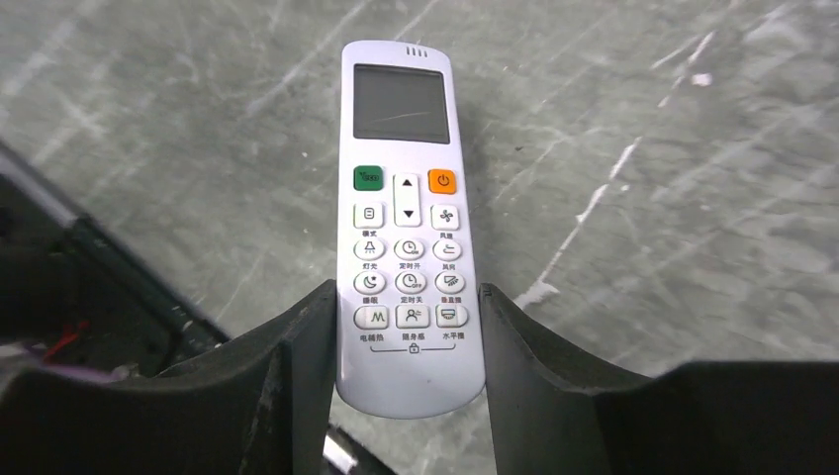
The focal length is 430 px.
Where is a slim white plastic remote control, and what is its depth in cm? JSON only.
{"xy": [409, 319], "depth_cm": 13.0}
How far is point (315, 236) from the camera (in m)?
0.249
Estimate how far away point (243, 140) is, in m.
0.261
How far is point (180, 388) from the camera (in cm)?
5.2
